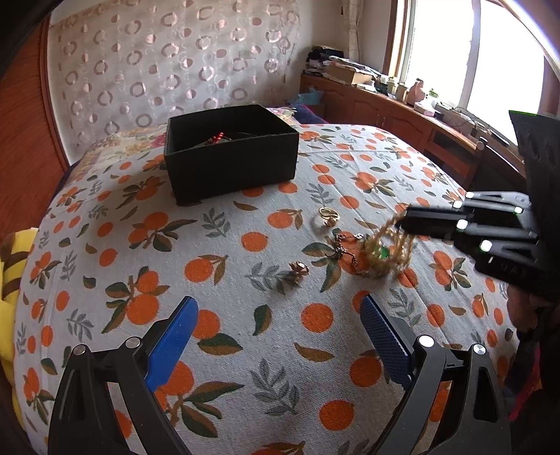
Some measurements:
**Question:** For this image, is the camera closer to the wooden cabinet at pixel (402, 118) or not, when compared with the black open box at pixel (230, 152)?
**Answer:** no

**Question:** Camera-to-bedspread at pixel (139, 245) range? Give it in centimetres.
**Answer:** 15.8 cm

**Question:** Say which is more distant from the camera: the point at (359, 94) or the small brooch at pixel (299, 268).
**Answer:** the point at (359, 94)

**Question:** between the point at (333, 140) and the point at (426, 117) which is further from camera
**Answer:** the point at (426, 117)

